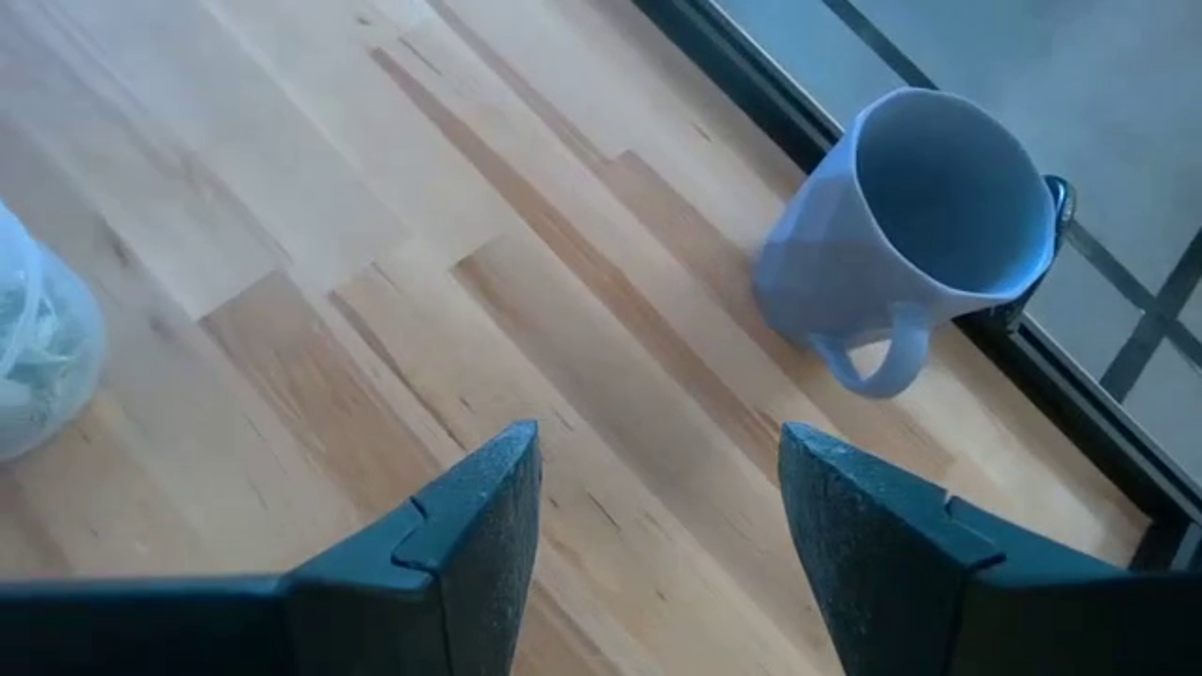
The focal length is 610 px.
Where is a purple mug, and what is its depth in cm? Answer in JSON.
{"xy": [911, 237], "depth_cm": 27.7}
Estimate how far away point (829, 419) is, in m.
0.29
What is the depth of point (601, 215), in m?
0.30
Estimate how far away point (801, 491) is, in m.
0.10
